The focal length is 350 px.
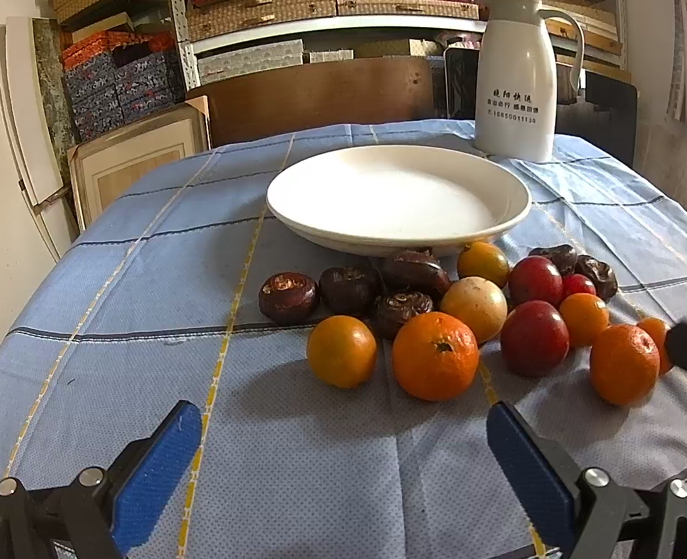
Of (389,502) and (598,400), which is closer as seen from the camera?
(389,502)

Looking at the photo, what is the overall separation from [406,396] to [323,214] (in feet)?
0.69

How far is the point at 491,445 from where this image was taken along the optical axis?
9.9 centimetres

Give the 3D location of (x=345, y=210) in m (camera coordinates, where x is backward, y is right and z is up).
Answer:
(-0.338, 0.002, 0.068)

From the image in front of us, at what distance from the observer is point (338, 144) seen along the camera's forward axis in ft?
1.90

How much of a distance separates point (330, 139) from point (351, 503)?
598 millimetres

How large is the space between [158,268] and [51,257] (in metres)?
1.22

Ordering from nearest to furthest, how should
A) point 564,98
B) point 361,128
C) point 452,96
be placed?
1. point 361,128
2. point 452,96
3. point 564,98

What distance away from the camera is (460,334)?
0.520ft

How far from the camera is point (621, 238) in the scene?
0.936ft

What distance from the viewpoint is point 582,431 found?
5.38 inches

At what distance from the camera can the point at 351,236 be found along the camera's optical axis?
9.23 inches

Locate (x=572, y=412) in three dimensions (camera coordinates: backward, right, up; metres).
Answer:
(-0.147, 0.124, -0.069)

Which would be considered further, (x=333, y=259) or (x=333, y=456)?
(x=333, y=259)

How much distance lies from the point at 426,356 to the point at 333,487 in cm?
7.4

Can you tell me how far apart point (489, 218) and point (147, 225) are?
39.8cm

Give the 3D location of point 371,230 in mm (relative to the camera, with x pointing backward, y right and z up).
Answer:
(-301, 24, 43)

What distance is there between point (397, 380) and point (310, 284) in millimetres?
93

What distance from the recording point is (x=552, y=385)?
0.539ft

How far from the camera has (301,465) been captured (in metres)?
0.14

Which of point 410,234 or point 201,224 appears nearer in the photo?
point 410,234

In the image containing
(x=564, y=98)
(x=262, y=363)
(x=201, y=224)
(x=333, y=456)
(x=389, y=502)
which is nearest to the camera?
(x=389, y=502)

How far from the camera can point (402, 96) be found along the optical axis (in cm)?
112.7
